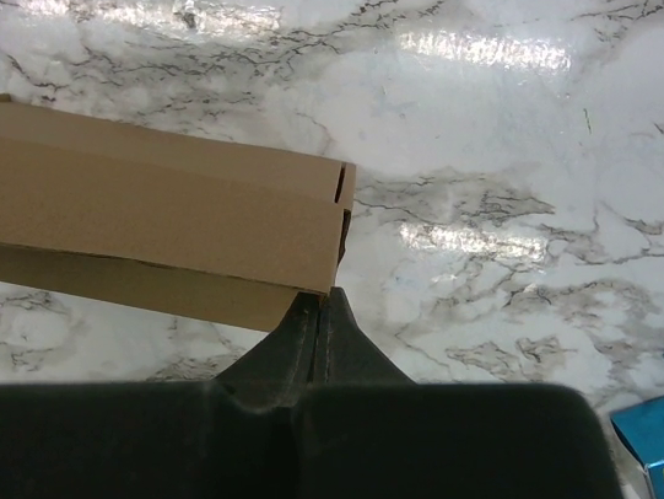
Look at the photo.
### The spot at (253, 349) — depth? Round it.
It's roughly 10 centimetres from the lens.

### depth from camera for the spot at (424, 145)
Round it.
Approximately 24 centimetres.

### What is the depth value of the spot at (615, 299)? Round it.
That's 27 centimetres.

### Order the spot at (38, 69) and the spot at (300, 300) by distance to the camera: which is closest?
The spot at (300, 300) is nearer the lens.

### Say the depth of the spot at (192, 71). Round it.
Maybe 24 centimetres.

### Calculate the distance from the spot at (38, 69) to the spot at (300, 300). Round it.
It's about 20 centimetres.

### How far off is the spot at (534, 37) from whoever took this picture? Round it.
About 23 centimetres from the camera.

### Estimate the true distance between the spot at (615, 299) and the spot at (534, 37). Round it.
Around 15 centimetres.

